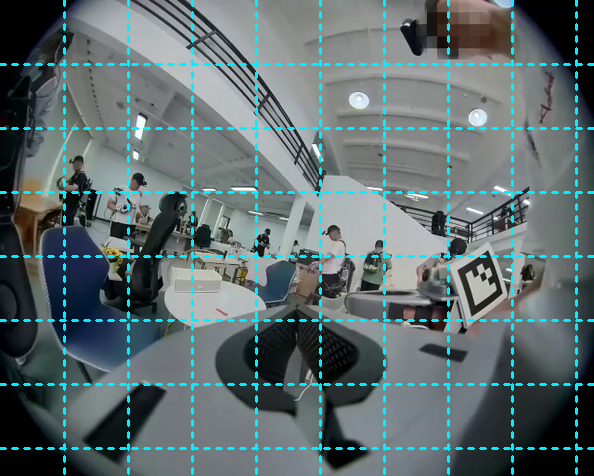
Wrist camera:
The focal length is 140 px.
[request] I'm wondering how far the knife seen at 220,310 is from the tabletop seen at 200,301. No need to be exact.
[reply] 0.1 m
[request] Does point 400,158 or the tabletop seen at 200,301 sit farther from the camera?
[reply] point 400,158
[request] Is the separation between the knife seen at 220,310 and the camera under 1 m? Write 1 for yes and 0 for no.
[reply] 1
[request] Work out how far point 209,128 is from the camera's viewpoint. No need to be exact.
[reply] 1.9 m
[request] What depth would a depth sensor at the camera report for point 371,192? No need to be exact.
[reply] 3.7 m
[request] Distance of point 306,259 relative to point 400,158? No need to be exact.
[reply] 6.2 m
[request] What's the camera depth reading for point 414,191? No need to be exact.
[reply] 6.1 m
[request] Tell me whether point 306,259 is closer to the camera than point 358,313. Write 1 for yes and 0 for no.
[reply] 0
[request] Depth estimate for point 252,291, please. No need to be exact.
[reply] 1.5 m
